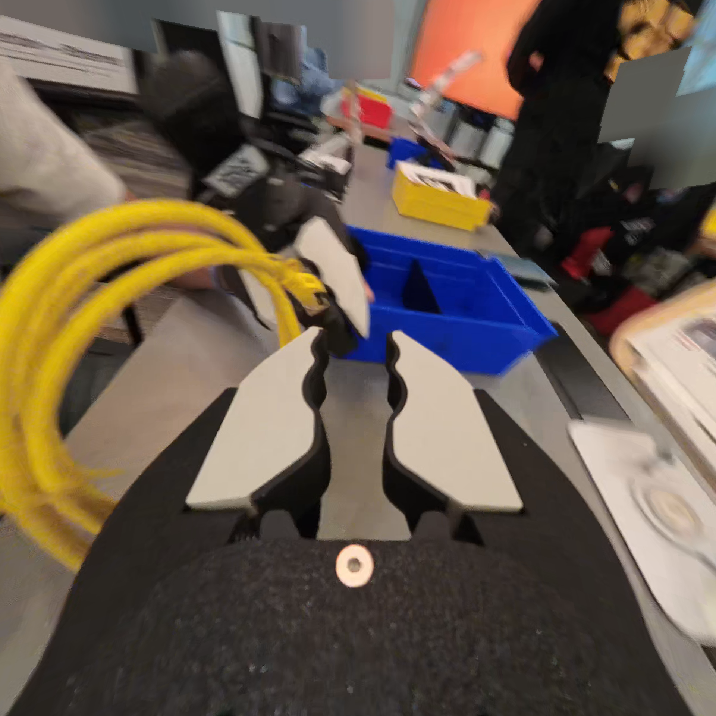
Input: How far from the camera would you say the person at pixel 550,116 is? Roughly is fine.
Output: 97 centimetres.
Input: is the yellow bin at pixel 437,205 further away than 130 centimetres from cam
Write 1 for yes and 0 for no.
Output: 0
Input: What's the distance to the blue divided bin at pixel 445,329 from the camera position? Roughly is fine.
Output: 37 centimetres.
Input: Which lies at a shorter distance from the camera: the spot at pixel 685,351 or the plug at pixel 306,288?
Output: The plug at pixel 306,288.
